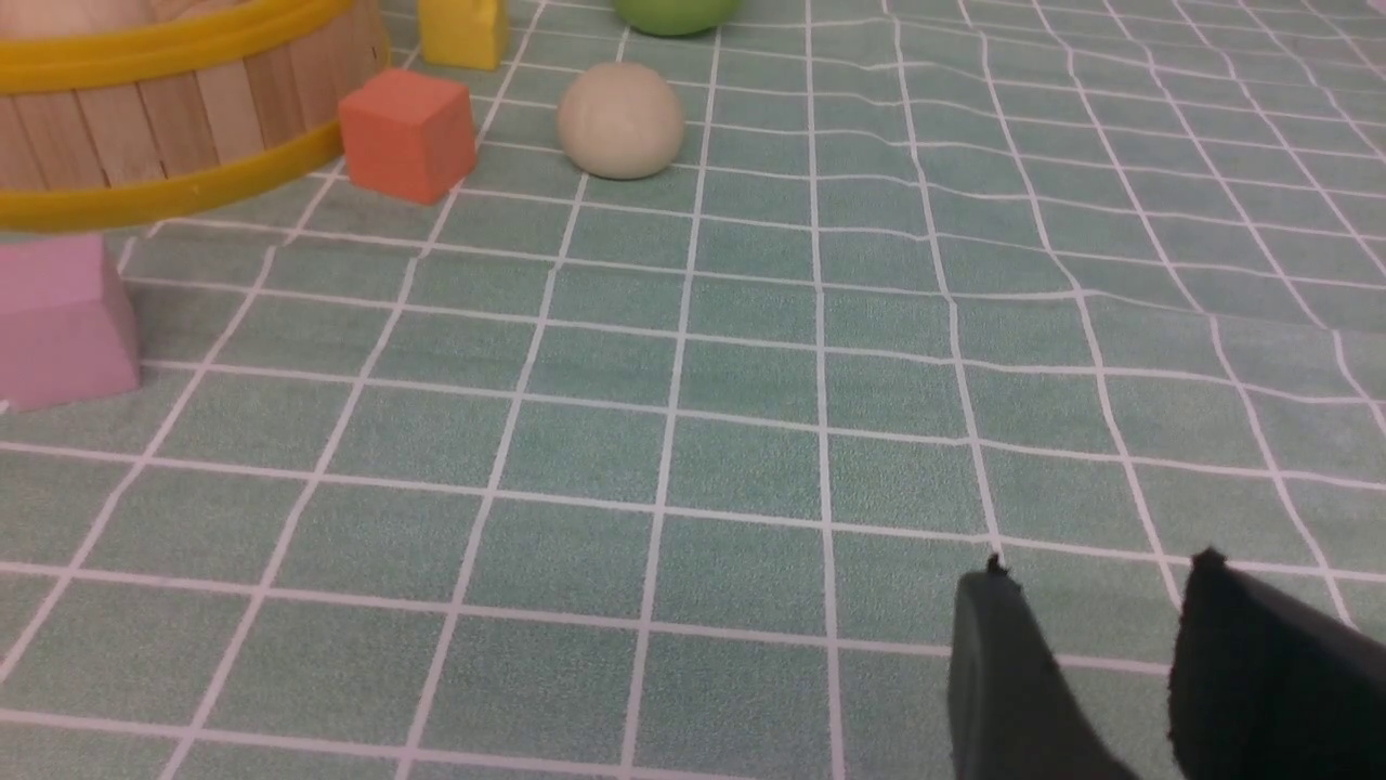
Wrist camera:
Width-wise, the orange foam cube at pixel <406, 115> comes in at fifty-three millimetres.
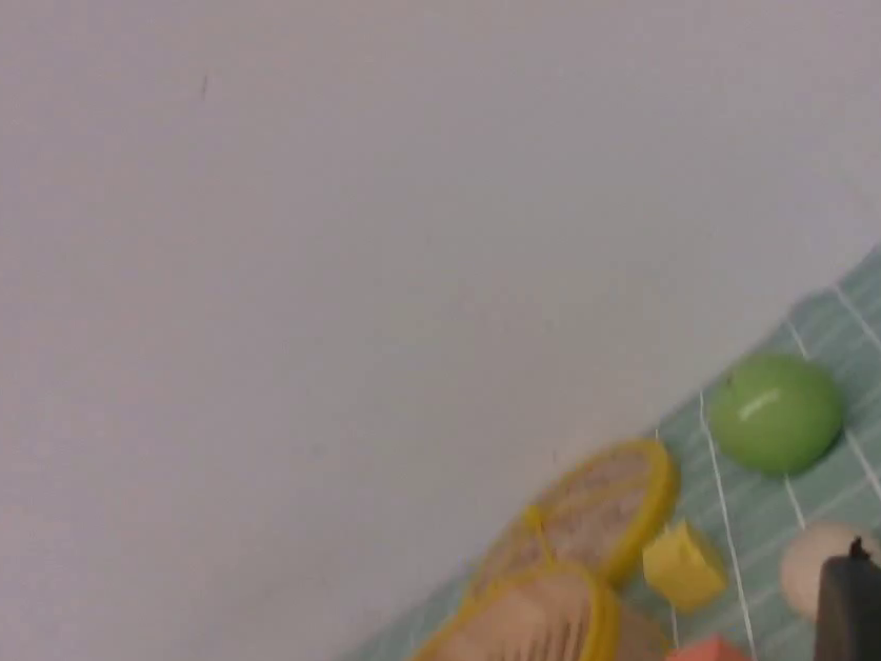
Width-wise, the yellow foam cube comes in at thirty-five millimetres.
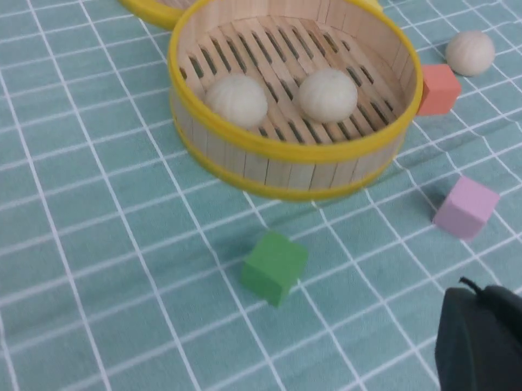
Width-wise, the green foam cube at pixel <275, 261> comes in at thirty-five millimetres.
